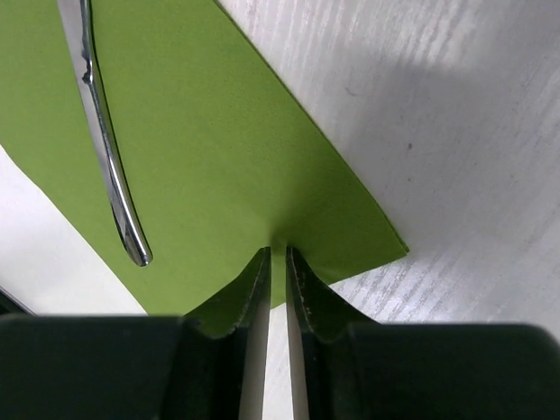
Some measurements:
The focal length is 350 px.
Q: So how far away from us is the spot at pixel x=353, y=189 in this picture? A rough figure will do.
A: 12 centimetres
Q: So how far away from us is the spot at pixel x=493, y=237 in this picture? A rough figure will do.
A: 11 centimetres
Q: So how far away from us is the spot at pixel x=423, y=209 in this picture? A rough figure will do.
A: 11 centimetres
Q: So how far away from us is the spot at pixel x=458, y=141 in this picture? A rough figure will do.
A: 10 centimetres
Q: So how far away from us is the spot at pixel x=187, y=51 in this picture? A rough figure will do.
A: 13 centimetres
